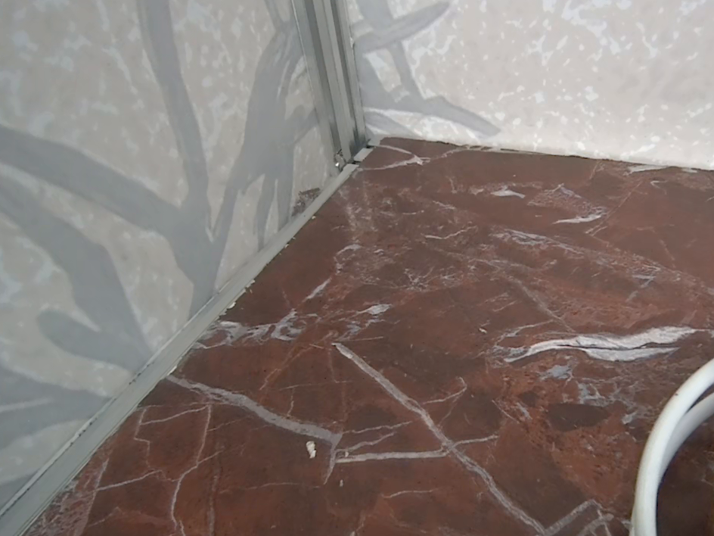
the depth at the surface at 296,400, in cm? 25.4
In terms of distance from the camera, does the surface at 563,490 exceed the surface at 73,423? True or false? false
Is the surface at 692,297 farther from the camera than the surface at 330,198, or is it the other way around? surface at 330,198
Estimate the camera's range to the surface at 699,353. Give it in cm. 22.6
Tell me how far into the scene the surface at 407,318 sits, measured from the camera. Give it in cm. 28.6
